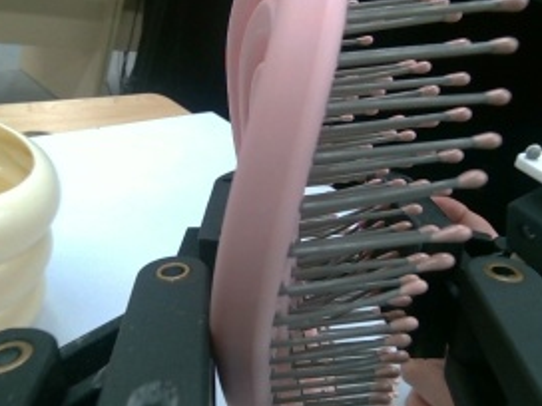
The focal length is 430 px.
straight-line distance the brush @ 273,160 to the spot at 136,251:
11.6 in
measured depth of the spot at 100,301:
11.0 in
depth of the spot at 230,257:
2.4 in
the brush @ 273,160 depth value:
2.3 in
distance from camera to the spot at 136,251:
13.0 in
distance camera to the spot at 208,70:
53.1 in
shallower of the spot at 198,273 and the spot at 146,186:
The spot at 198,273
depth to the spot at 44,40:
60.6 in
